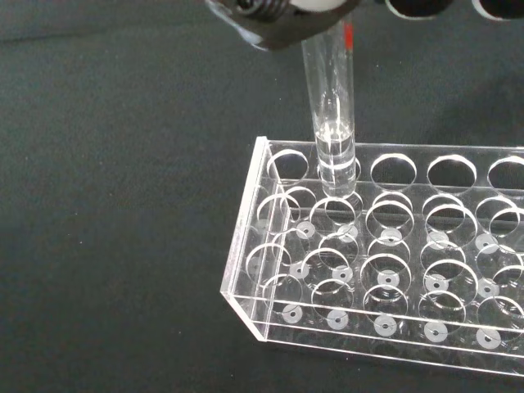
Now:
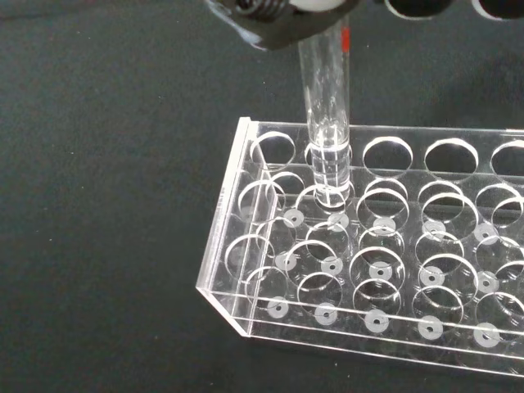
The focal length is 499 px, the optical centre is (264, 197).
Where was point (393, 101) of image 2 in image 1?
[401, 118]
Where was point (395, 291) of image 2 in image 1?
[402, 296]
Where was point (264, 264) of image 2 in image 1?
[279, 272]
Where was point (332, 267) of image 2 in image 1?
[343, 275]
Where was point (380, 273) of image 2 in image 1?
[388, 280]
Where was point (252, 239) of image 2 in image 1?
[268, 248]
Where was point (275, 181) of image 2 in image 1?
[290, 195]
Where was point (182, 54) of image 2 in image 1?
[204, 72]
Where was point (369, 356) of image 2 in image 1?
[378, 358]
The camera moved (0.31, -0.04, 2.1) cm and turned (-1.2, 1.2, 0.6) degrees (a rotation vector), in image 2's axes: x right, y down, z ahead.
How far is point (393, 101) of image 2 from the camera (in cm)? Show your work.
In image 1: (401, 118)
Lens distortion: small
With the camera's turn undone = (401, 118) rotated by (1.2, -1.2, -0.6) degrees = (389, 106)
Parallax in y = 106 - 101 = 5 px, too small to triangulate
Depth ≈ 29.9 cm
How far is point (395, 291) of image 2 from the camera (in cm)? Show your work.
In image 1: (402, 296)
Lens distortion: small
With the camera's turn undone = (402, 296) rotated by (1.2, -1.2, -0.6) degrees = (391, 283)
Parallax in y = 283 - 291 = -8 px, too small to triangulate
Depth ≈ 24.2 cm
